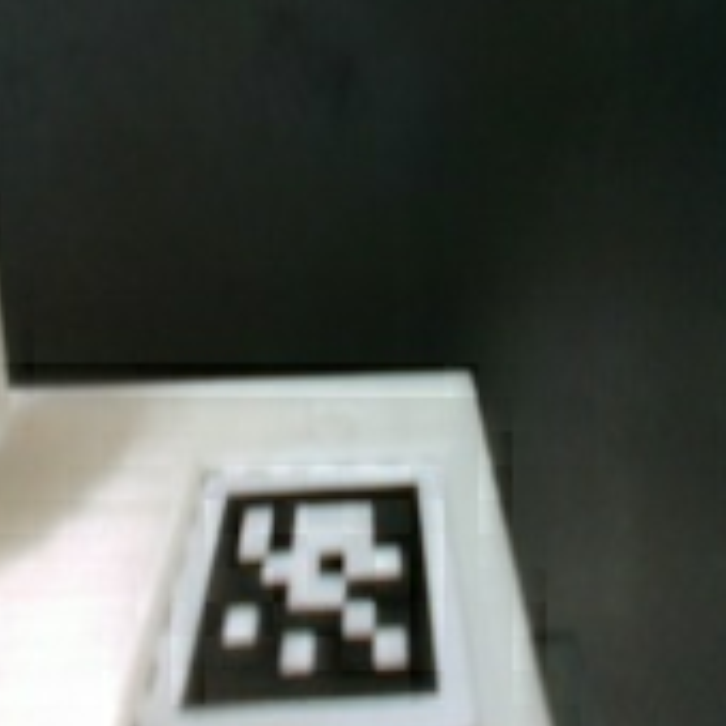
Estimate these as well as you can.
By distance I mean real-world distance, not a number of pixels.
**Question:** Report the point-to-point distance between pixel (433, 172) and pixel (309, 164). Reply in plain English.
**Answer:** Somewhere around 18 millimetres.

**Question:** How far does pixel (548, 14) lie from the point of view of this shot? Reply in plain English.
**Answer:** It's 94 millimetres away.

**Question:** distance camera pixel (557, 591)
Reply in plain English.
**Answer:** 110 millimetres or so.

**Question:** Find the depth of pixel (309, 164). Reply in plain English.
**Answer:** 96 millimetres from the camera.

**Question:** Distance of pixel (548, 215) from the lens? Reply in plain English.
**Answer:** Around 99 millimetres.

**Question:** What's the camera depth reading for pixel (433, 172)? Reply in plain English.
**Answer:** About 97 millimetres.

